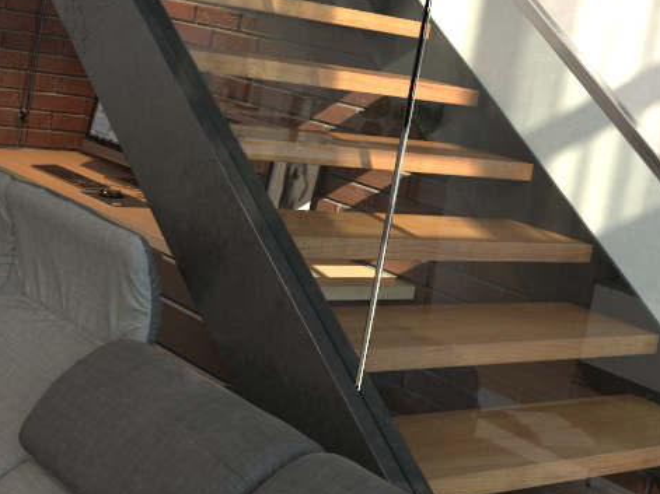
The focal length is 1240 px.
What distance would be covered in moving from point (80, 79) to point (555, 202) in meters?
3.71

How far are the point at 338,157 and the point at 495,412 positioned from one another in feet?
2.03

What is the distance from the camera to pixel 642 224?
199cm

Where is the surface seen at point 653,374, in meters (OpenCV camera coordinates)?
(0.50, 0.19, 1.97)

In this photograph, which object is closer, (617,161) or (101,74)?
(617,161)

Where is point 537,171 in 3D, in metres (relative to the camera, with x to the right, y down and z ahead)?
(0.35, -0.13, 2.14)

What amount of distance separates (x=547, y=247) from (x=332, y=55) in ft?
2.19

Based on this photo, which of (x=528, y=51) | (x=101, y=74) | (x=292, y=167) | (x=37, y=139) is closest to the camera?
(x=528, y=51)

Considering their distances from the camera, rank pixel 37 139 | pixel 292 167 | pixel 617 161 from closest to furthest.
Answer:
pixel 617 161 < pixel 292 167 < pixel 37 139

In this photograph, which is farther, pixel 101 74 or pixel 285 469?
pixel 101 74

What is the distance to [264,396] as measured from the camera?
2.61 metres

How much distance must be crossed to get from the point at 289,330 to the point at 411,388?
32 cm

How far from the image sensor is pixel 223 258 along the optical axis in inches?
107

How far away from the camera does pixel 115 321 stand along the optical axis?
2834 mm

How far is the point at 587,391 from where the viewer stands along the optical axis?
2063mm

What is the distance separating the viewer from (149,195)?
116 inches

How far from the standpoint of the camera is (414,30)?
2.36 meters

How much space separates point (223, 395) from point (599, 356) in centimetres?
77

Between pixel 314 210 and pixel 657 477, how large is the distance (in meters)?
0.91

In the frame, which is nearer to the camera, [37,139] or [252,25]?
[252,25]

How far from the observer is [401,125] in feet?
7.81

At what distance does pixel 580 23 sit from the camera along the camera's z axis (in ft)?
11.4

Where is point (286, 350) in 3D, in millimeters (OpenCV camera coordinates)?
(-89, 210, 2558)
